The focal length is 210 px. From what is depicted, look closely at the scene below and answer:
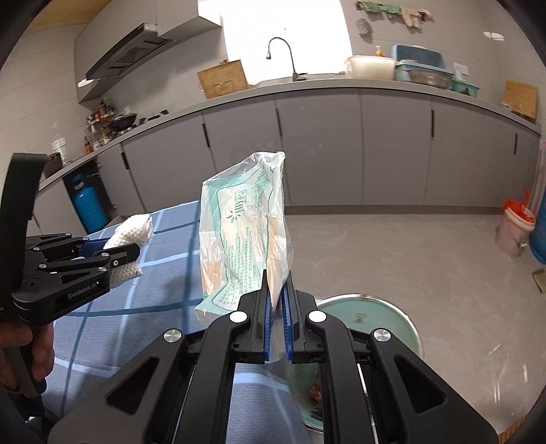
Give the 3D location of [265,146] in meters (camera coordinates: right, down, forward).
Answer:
(-0.042, -0.418, 1.066)

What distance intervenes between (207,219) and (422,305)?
33.40 inches

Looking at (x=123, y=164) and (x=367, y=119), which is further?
(x=123, y=164)

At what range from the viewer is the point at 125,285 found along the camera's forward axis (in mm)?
274

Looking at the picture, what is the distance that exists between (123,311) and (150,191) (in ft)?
4.753

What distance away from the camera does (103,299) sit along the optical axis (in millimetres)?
249

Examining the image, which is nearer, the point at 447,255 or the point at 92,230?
the point at 447,255

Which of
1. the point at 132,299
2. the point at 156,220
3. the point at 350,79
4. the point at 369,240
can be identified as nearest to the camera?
the point at 132,299

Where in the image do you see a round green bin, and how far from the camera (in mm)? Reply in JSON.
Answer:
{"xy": [379, 318], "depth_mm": 301}

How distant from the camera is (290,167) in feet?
3.638

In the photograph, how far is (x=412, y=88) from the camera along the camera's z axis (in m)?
0.691

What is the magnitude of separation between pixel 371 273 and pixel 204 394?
0.920 meters

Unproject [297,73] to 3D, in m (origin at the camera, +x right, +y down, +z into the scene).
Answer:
(0.169, -1.041, 1.180)

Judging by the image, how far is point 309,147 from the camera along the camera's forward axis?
1021mm

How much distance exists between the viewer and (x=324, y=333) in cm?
6.9

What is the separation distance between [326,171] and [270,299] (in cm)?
106.9

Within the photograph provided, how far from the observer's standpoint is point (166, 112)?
4.507 ft

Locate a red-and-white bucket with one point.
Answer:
(515, 229)

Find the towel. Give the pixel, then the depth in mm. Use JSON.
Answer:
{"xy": [131, 231], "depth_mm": 177}

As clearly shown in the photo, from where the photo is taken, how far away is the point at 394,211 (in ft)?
3.617
